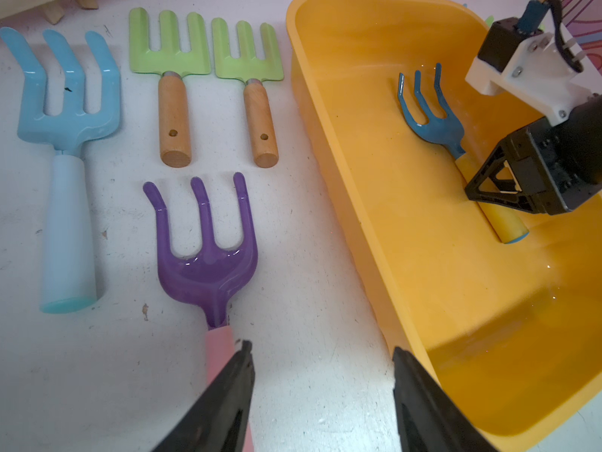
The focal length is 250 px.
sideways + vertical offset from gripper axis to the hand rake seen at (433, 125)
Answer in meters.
The alignment correction needed for the hand rake seen at (433, 125) in the tool frame is 0.14 m to the right and 0.05 m up.
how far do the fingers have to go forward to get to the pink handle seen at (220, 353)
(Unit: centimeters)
Approximately 5 cm.
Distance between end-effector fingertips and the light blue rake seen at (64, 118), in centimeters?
26 cm from the fingertips.
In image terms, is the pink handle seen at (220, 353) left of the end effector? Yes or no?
Yes
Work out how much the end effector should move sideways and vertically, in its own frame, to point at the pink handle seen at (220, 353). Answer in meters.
Move 0.07 m to the left and 0.06 m down.
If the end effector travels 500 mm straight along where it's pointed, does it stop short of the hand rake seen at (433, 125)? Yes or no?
No
